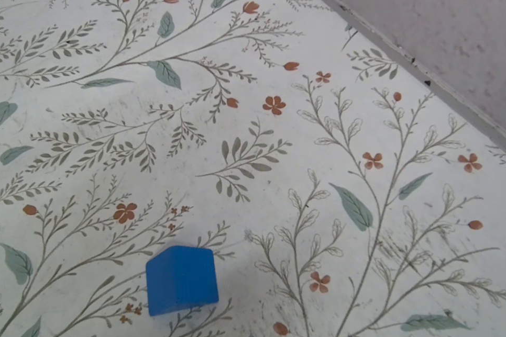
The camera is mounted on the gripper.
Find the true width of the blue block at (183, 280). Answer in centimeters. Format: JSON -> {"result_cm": 4.0}
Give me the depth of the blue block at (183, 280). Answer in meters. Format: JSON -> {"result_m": 0.188}
